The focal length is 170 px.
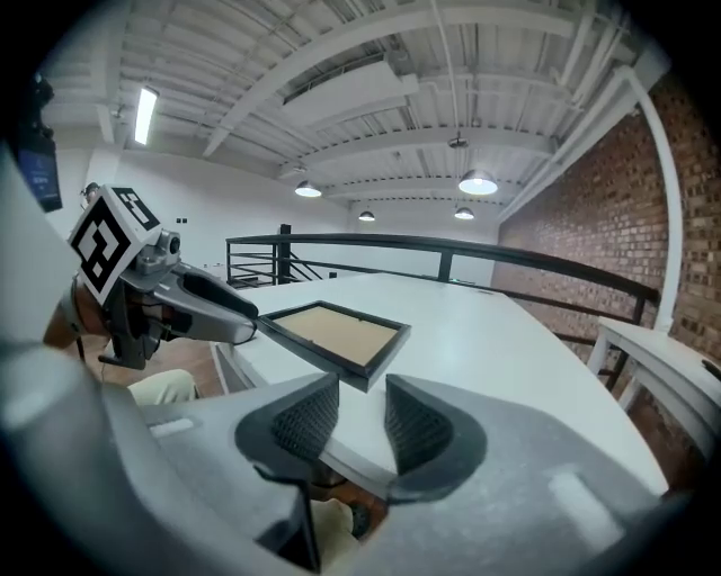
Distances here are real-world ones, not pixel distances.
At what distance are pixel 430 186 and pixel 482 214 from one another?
227.8 centimetres

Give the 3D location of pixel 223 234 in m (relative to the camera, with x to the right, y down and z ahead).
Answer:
(-2.899, -1.128, 2.891)

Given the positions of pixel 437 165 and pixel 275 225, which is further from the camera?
pixel 275 225

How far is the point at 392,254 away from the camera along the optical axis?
5.360 m

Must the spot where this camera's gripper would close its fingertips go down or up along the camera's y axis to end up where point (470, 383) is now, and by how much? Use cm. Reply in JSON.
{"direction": "down", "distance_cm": 3.4}

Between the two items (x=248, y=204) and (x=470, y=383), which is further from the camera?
(x=248, y=204)

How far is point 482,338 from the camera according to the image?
0.221m

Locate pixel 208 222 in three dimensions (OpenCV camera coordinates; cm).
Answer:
(-305.2, -132.1, 257.8)

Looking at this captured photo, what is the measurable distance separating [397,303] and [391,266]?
5175 mm

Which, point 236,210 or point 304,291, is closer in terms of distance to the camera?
point 304,291

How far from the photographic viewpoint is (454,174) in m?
3.486

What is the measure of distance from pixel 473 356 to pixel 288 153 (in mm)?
4459

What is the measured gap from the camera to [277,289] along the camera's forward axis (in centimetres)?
38.4

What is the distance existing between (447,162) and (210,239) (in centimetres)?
523.6

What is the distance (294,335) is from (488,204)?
6653 millimetres

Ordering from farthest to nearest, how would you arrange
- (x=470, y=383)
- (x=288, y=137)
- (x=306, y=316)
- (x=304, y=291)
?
1. (x=288, y=137)
2. (x=304, y=291)
3. (x=306, y=316)
4. (x=470, y=383)

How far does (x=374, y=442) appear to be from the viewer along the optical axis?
0.077m

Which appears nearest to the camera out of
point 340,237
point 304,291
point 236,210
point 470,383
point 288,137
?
point 470,383

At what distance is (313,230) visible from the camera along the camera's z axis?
4.880 metres

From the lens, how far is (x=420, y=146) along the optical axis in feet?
7.342

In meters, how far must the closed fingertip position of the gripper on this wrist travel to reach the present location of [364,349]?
0.056

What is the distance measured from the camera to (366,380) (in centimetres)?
11.7

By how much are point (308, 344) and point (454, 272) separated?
238.84 inches

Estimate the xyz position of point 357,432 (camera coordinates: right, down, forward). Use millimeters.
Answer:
(-3, 85, 83)

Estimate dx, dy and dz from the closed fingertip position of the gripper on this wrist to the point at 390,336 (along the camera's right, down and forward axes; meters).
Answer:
(0.039, 0.003, 0.085)

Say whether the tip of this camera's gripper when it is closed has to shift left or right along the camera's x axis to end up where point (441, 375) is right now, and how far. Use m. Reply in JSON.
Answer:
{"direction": "right", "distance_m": 0.081}

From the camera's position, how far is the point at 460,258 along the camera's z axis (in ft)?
16.711
